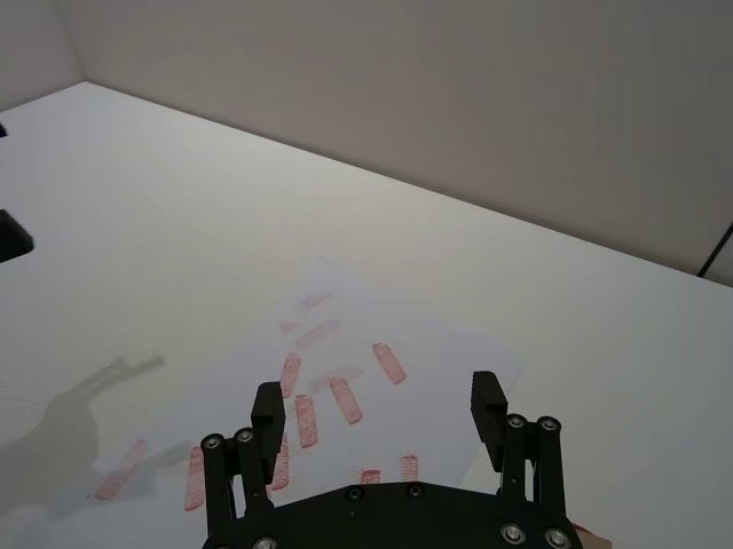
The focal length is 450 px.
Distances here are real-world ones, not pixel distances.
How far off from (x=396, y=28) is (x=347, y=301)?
26.1cm

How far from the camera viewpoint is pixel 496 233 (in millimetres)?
454

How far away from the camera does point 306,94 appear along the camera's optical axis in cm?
53.5

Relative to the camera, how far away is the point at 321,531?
0.11 metres

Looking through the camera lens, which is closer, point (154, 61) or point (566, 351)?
point (566, 351)

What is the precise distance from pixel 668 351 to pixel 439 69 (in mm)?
314

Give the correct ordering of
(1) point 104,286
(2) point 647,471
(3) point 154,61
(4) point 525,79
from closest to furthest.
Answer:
(2) point 647,471
(4) point 525,79
(1) point 104,286
(3) point 154,61

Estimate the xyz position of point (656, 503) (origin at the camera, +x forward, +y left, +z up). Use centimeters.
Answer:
(27.8, -18.2, -14.3)

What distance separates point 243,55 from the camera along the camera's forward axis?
0.55 m

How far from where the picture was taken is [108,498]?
0.942 ft

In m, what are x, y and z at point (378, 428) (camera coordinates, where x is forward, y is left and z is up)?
(0.316, -0.010, -0.108)

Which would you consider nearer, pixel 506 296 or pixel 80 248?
pixel 506 296

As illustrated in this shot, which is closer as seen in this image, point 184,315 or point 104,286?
point 184,315

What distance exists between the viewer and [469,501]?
116 mm

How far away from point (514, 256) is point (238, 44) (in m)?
0.41

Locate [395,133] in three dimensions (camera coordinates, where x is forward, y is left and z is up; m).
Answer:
(0.499, -0.035, 0.157)

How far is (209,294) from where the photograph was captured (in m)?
0.41

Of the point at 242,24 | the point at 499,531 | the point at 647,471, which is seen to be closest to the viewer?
the point at 499,531

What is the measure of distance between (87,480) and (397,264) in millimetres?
293

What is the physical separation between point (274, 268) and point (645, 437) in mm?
328

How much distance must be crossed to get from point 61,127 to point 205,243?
1.293 ft

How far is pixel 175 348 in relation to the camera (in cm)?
37.1

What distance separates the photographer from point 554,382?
1.110 ft
